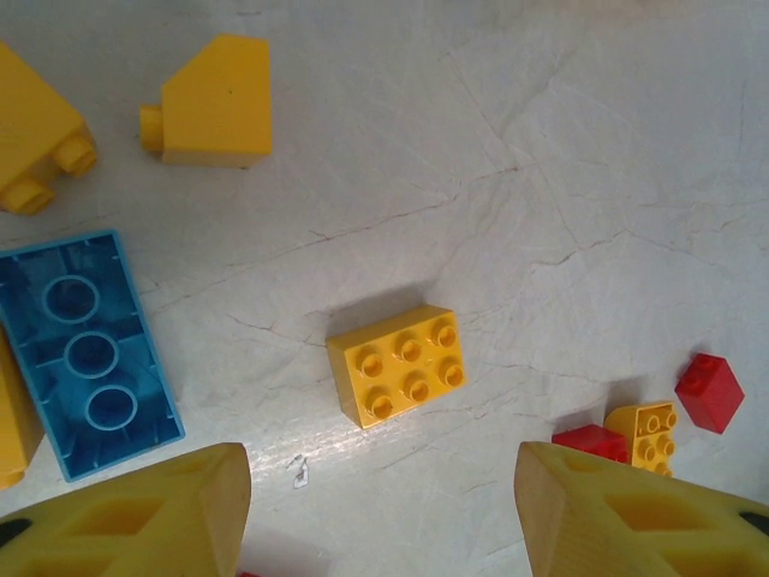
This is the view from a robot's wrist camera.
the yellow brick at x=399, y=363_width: 3.4 cm.
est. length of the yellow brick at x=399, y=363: 5.0 cm.
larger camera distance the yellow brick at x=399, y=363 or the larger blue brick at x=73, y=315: The yellow brick.
